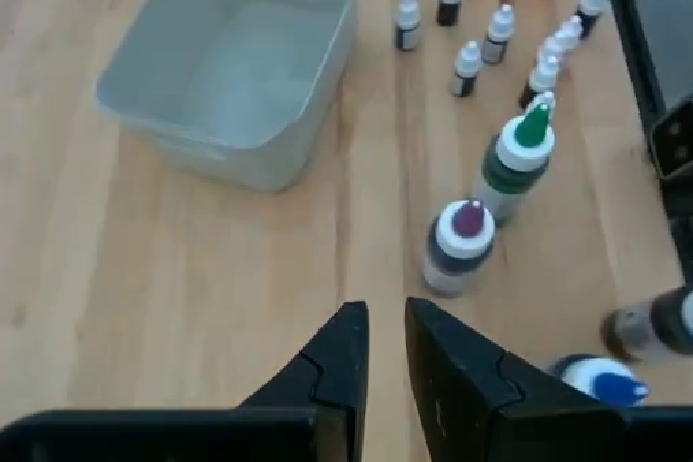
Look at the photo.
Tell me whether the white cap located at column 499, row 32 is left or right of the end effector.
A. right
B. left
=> A
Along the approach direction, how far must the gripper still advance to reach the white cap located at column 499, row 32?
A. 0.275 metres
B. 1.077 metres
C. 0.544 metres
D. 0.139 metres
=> A
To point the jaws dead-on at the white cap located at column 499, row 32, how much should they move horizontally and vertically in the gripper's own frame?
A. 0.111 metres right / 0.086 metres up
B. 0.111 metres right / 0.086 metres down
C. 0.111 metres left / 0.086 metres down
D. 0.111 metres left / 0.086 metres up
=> A
